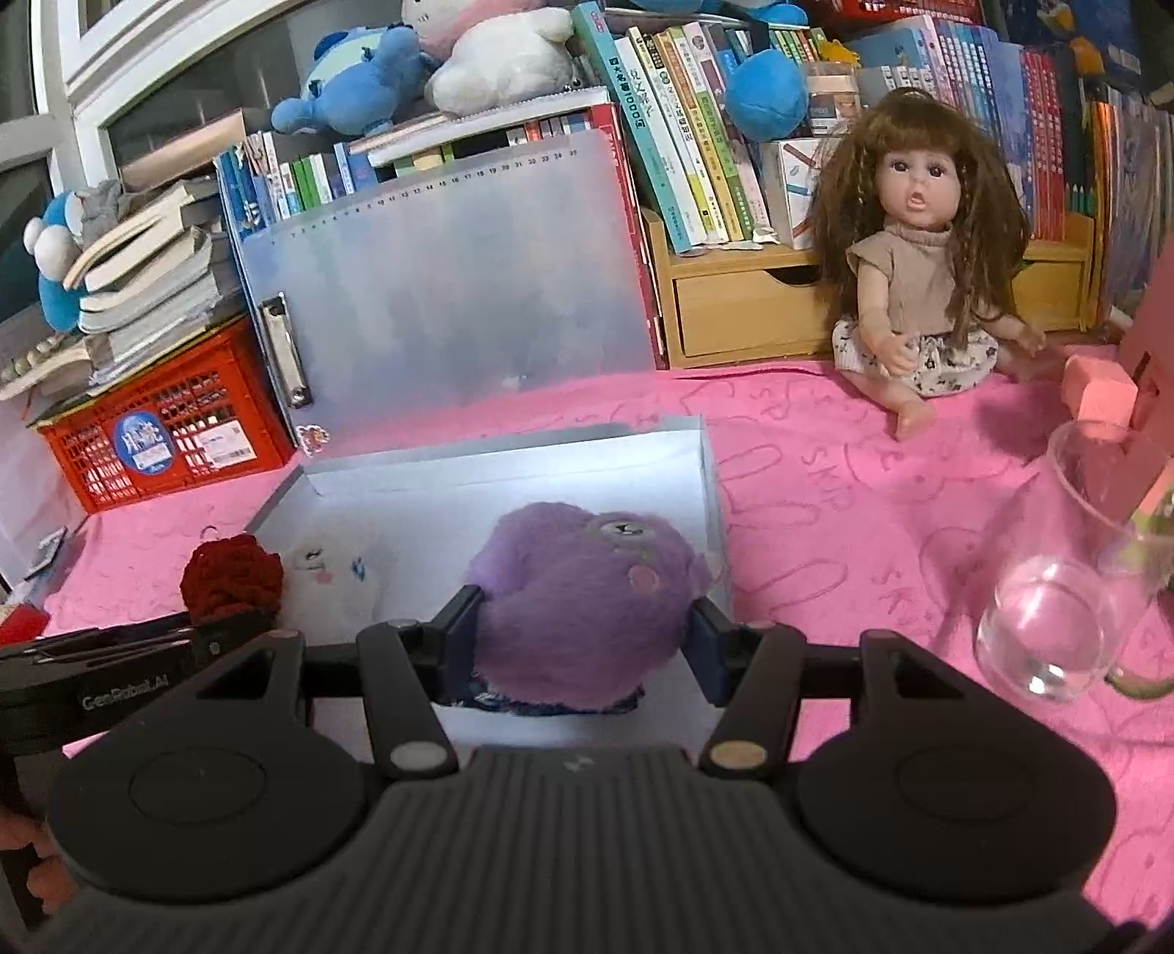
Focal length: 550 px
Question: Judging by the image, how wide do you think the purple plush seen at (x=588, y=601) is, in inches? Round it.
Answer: Just about 2 in.

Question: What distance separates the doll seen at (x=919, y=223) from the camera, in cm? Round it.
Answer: It's about 31 cm away.

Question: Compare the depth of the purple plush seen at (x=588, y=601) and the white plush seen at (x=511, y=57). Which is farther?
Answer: The white plush.

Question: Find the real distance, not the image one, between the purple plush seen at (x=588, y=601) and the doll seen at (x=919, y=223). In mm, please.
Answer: 370 mm or so.

